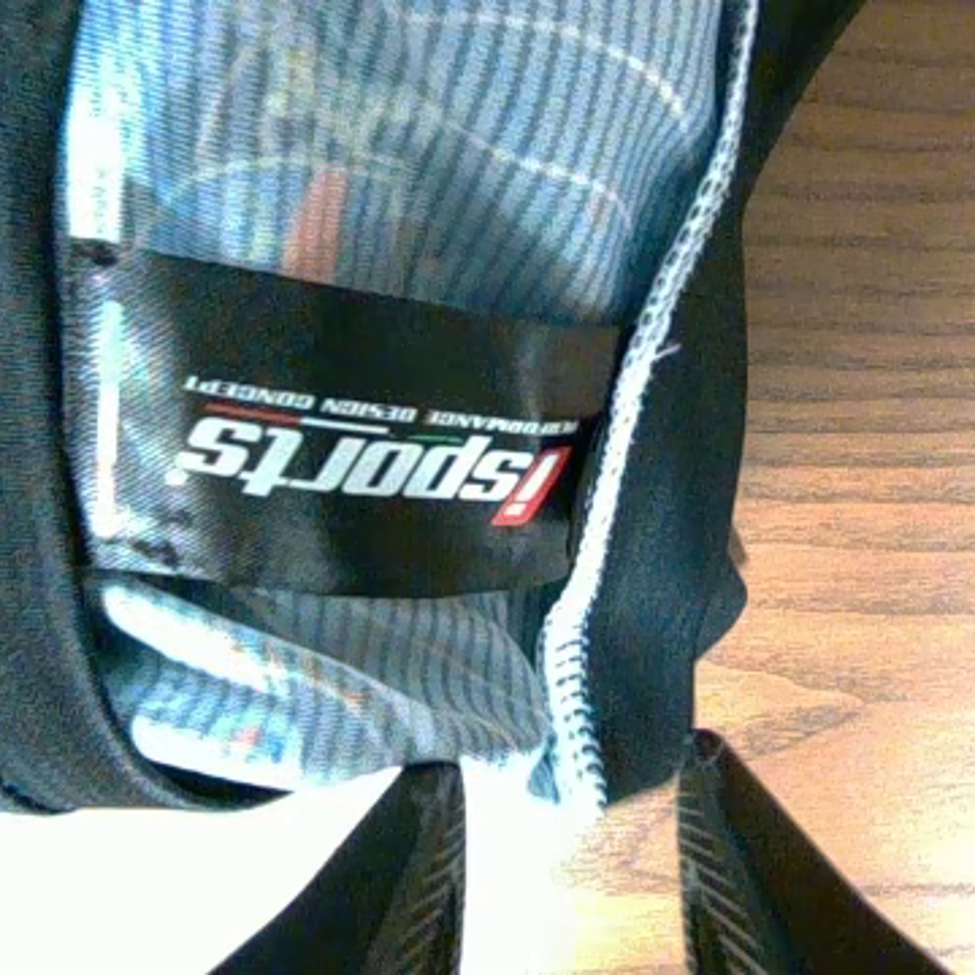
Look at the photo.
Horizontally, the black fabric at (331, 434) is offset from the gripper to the left.
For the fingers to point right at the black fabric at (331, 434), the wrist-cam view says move up.
